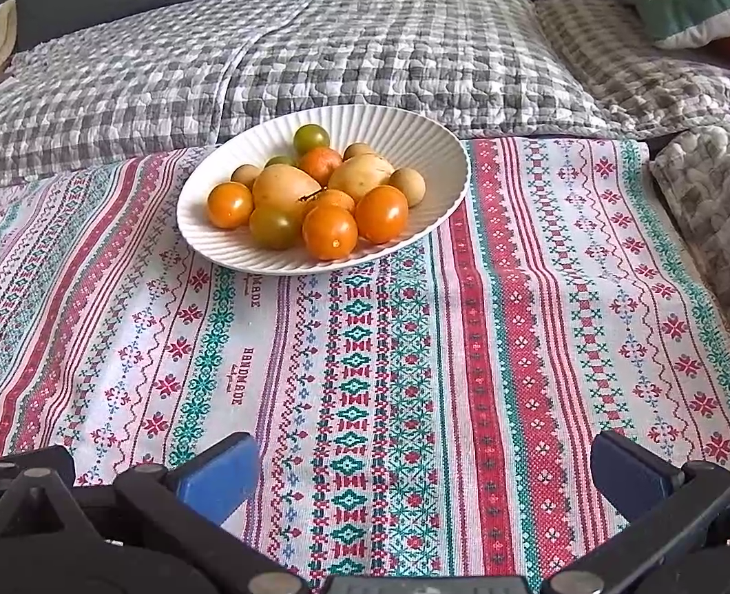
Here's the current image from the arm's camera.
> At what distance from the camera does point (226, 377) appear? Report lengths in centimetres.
29.0 cm
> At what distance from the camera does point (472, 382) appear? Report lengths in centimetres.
26.6 cm
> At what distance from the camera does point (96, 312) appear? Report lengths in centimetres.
32.8 cm
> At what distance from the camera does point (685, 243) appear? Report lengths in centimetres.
32.9 cm
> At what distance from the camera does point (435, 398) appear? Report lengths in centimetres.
26.2 cm
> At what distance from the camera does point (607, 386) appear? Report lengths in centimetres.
24.9 cm
